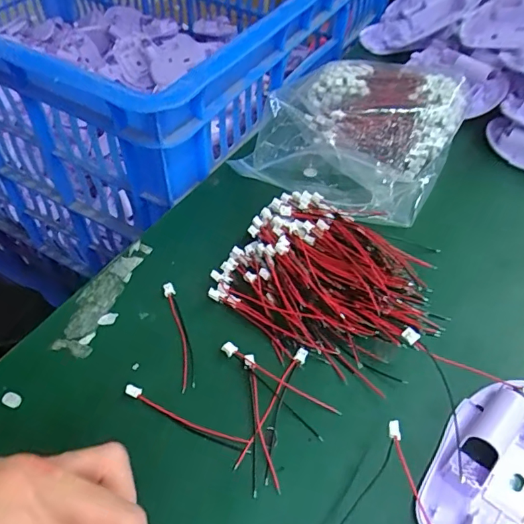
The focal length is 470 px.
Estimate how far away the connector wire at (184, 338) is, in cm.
27.0
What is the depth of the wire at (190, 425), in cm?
23.8
